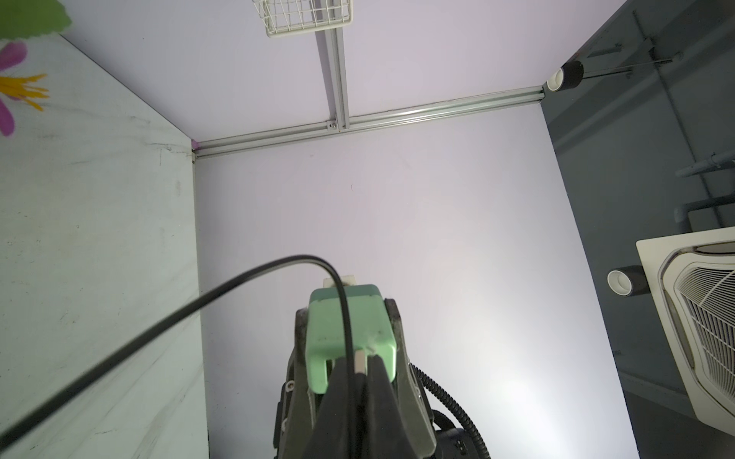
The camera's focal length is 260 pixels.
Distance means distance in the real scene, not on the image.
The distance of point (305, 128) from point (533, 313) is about 72.6 cm.
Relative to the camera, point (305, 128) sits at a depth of 68.4 cm.
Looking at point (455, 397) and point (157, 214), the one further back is point (455, 397).
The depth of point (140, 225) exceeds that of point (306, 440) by 38.7 cm.
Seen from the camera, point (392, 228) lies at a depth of 66.8 cm.
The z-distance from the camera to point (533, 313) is 63.2 cm.
